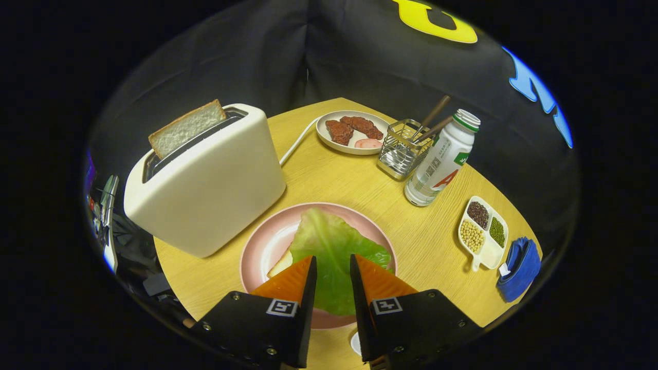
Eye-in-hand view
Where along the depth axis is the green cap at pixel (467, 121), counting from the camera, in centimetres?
That's 13.7 centimetres.
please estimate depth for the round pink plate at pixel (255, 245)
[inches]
Estimated at 8.1 inches.
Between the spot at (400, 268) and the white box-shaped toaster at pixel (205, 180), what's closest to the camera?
Going with the white box-shaped toaster at pixel (205, 180).
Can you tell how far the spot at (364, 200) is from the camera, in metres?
0.291 metres from the camera.
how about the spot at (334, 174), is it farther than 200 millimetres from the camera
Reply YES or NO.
YES.
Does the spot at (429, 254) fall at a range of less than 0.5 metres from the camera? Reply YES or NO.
YES.
